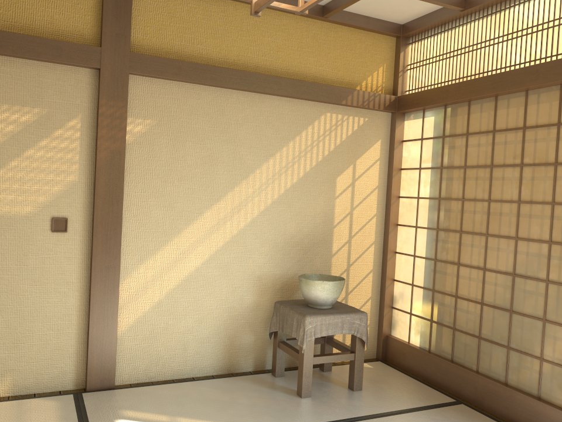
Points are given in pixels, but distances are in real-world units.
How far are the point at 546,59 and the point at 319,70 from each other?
5.61 ft

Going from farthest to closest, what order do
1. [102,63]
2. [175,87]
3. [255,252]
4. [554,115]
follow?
[255,252]
[175,87]
[102,63]
[554,115]

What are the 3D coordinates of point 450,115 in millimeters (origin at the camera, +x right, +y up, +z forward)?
(1353, 760, 4141)

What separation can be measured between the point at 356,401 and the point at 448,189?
1.77 meters

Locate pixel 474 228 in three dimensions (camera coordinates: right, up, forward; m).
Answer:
(1.44, -0.13, 3.88)

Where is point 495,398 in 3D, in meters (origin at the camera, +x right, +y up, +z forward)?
(1.48, -1.29, 3.59)

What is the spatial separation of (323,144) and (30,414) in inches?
114

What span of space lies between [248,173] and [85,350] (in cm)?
176

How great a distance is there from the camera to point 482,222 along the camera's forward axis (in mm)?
3814

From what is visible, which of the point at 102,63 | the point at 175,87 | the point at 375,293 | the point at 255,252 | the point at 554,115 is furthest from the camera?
the point at 375,293

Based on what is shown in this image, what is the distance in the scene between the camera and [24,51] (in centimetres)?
333

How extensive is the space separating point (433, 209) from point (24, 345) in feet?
10.5

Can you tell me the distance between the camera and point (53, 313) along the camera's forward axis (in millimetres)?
3553

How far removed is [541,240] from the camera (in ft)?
11.0

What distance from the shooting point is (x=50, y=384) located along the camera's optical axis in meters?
3.57

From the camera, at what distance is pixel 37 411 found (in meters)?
3.24

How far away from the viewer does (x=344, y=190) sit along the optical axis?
4.51 metres

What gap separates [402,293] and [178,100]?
2.51 metres

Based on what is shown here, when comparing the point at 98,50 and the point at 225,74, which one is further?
the point at 225,74

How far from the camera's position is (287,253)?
4.30 meters

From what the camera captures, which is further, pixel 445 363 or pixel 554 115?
pixel 445 363

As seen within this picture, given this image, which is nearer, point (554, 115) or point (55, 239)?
point (554, 115)

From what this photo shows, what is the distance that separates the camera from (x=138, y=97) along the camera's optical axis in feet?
12.2
